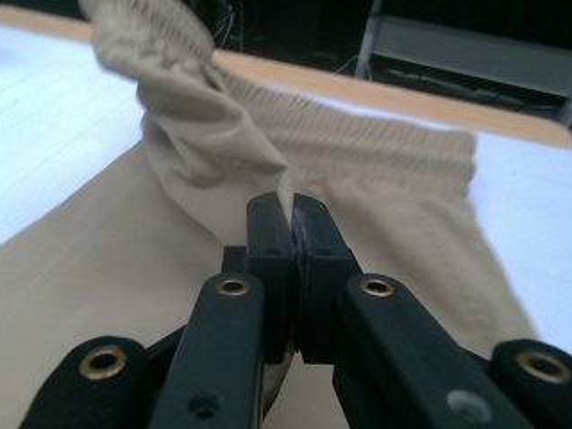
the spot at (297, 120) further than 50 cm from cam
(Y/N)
N
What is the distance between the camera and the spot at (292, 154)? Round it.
Roughly 28 cm
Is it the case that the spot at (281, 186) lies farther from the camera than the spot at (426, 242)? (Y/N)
N
